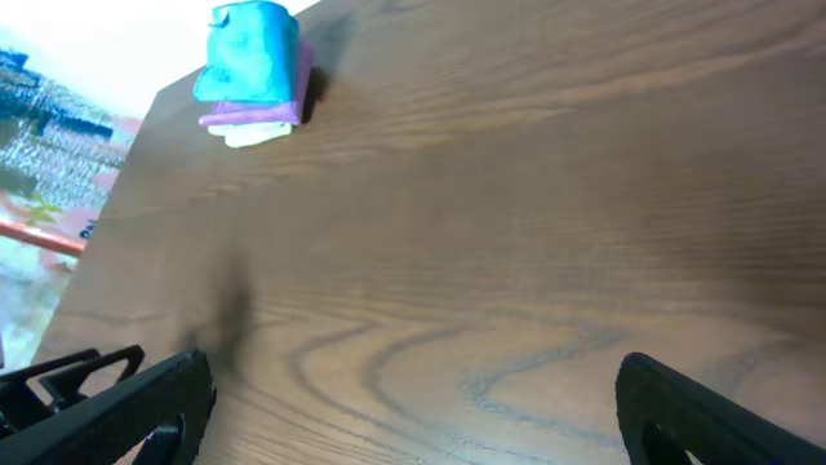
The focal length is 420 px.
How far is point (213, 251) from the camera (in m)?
0.564
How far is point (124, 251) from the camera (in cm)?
73.5
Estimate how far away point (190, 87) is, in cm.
87.8
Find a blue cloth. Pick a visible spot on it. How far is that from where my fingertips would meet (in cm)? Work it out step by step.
Where the fingertips would meet: at (408, 384), depth: about 9.5 cm
Blue cloth: at (248, 75), depth: about 50.7 cm
Forward = object depth - fingertip depth = 50.7 - 9.5 = 41.2 cm
Right of the fingertips: about -19.6 cm
Down from the fingertips: about -22.4 cm
Straight-line distance = sqrt(forward^2 + right^2 + down^2) = sqrt(41.2^2 + (-19.6)^2 + (-22.4)^2) = 50.8 cm
